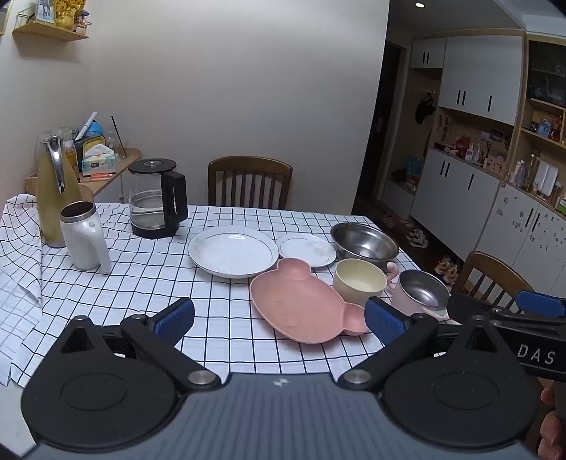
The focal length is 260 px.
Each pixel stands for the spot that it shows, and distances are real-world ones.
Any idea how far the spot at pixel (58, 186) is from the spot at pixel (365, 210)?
They're about 312.9 cm apart.

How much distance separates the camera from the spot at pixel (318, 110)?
It's roughly 133.8 cm from the lens.

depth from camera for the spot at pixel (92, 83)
I'd estimate 99.4 cm.

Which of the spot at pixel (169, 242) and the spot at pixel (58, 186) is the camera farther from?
The spot at pixel (169, 242) is further away.

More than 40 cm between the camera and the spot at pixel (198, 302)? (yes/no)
yes

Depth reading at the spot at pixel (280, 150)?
It's roughly 141.8 cm from the lens.

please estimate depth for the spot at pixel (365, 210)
About 314.5 cm.

